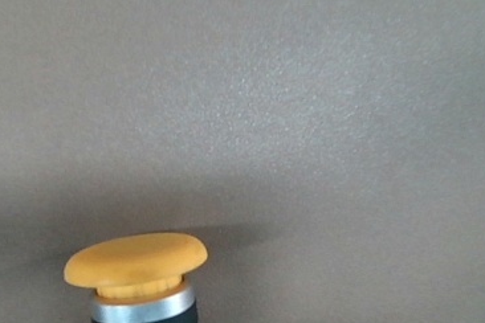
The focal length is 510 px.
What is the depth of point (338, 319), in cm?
16.2
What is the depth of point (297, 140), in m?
0.16
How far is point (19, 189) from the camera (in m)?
0.16
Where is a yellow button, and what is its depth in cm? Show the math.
Pixel: (142, 265)
Endpoints: (65, 279), (207, 255)
Span in pixels = √((207 − 65)² + (279 − 255)²) = 144 px
Actual span ≈ 3.8 cm
Depth = focal length × actual span ÷ span in pixels = 510 × 3.8 ÷ 144 = 13.5 cm
